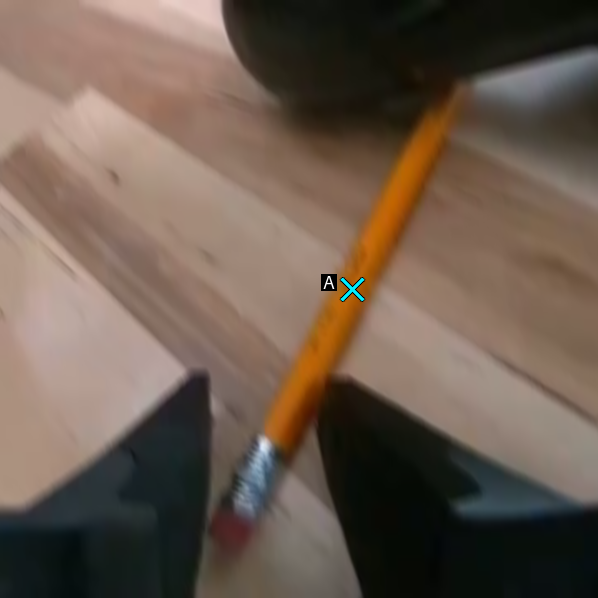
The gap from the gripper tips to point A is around 2.8 cm.
